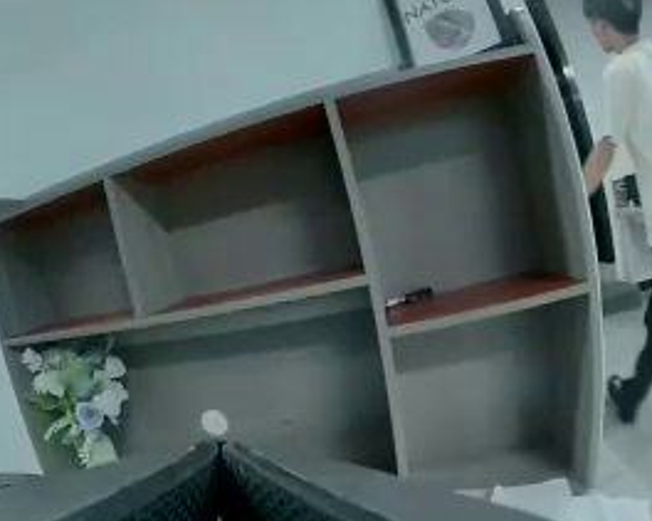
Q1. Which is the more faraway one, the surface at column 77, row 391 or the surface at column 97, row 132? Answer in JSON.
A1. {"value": "surface at column 97, row 132"}

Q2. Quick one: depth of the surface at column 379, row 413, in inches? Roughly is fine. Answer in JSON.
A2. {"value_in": 23}

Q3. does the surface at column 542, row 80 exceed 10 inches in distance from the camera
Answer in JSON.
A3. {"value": true}

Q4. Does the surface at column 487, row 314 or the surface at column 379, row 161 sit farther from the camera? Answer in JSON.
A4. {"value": "surface at column 379, row 161"}

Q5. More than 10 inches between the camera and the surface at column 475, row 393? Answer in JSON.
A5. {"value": true}

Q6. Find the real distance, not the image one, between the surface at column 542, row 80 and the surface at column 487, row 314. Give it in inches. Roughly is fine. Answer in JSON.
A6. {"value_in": 11}

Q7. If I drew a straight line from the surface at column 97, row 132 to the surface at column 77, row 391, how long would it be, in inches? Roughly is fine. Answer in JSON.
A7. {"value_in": 18}

